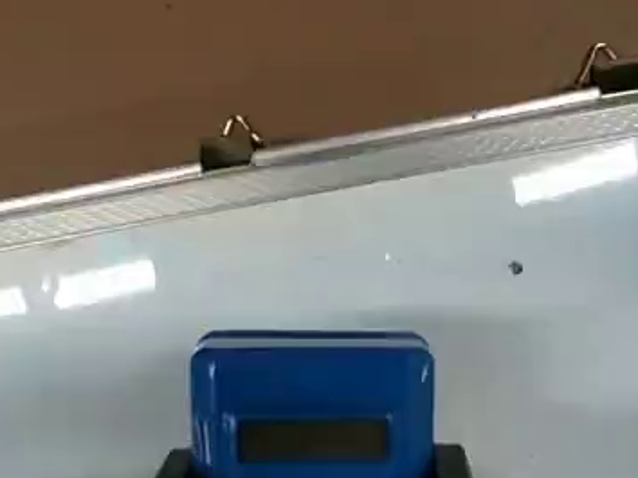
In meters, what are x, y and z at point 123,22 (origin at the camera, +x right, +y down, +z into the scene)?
(-0.065, -0.072, 0.234)

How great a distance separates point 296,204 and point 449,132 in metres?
0.051

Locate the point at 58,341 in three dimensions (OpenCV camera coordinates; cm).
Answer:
(-8.1, 3.2, 22.2)

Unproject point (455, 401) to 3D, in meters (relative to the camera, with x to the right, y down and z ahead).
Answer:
(0.040, 0.048, 0.205)

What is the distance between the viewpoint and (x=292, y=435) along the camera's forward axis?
14.0 cm

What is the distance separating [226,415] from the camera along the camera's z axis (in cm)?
14.0

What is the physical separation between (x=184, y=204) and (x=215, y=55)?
5.2 centimetres

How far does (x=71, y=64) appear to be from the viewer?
0.236m

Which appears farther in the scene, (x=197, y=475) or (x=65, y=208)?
(x=65, y=208)

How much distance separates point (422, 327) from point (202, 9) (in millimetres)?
125

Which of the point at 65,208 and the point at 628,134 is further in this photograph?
the point at 65,208

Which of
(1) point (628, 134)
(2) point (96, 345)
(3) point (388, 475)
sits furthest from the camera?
(2) point (96, 345)

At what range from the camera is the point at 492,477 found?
0.665ft

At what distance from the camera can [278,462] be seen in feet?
0.460

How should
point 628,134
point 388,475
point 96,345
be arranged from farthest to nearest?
point 96,345 > point 628,134 > point 388,475

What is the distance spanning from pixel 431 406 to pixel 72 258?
13.1 cm

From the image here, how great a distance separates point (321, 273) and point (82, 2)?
0.123 meters

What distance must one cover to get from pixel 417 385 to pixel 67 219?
13.2cm

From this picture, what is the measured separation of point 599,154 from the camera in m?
0.199

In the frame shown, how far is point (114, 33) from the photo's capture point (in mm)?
234

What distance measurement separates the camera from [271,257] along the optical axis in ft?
0.699

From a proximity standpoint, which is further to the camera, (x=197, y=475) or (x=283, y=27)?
(x=283, y=27)

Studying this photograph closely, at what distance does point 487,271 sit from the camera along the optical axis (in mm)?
204
